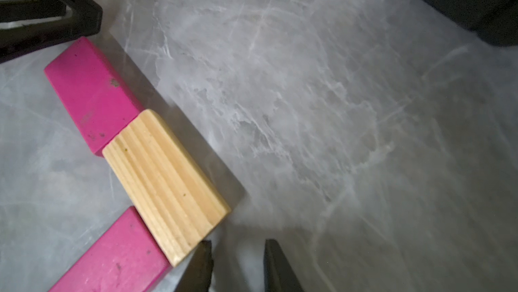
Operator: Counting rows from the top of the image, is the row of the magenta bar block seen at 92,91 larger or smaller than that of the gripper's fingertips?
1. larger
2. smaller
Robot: 2. smaller
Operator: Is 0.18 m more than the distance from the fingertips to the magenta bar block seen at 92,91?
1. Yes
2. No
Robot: 1. Yes
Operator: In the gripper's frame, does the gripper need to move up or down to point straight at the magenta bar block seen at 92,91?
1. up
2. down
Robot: 1. up
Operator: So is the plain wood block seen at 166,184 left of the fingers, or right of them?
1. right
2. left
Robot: 2. left
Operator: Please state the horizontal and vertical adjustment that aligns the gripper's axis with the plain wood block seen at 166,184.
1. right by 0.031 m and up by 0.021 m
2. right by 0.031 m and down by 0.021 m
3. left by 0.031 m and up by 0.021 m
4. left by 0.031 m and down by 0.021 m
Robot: 3. left by 0.031 m and up by 0.021 m
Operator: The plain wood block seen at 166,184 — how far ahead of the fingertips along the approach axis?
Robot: 0.015 m
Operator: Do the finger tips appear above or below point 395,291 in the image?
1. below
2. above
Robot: 2. above
